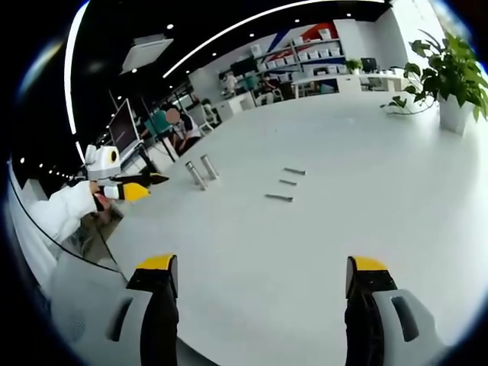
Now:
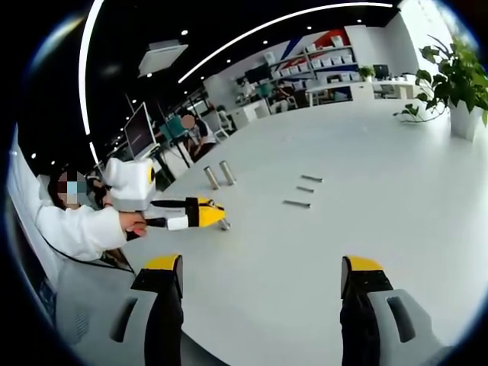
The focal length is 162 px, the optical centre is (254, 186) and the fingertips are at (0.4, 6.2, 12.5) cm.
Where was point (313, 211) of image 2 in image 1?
[295, 205]
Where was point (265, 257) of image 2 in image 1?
[250, 253]
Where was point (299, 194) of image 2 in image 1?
[281, 188]
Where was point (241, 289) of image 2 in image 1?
[229, 286]
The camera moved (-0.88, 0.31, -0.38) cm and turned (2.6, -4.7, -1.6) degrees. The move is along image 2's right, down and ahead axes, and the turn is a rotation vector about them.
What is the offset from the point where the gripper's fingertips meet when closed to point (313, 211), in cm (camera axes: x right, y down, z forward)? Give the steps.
Match in image 1: (295, 205)
Lens distortion: small
Corrected for the turn = (295, 205) rotated by (-2.6, 4.7, 1.6) degrees = (309, 214)
Parallax in x = 309 - 313 = -4 px, too small to triangulate
Depth by eye: about 23.8 cm
Right of the camera: about 9.2 cm
Down from the camera: about 4.0 cm
Offset = (right, down, depth) - fingertips = (9.2, 4.0, 23.8) - (0.4, 6.2, 12.5) = (8.8, -2.2, 11.3) cm
Between the fingers? no
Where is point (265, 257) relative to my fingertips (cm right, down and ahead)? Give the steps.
Match in image 1: (250, 253)
Lens distortion: small
Corrected for the turn = (250, 253) rotated by (-2.6, 4.7, 1.6) degrees = (261, 262)
Parallax in y = 262 - 257 = 5 px, too small to triangulate
Depth by eye: about 20.3 cm
Right of the camera: about 1.6 cm
Down from the camera: about 9.6 cm
Offset = (right, down, depth) - fingertips = (1.6, 9.6, 20.3) - (0.4, 6.2, 12.5) = (1.2, 3.4, 7.8) cm
Between the fingers? no
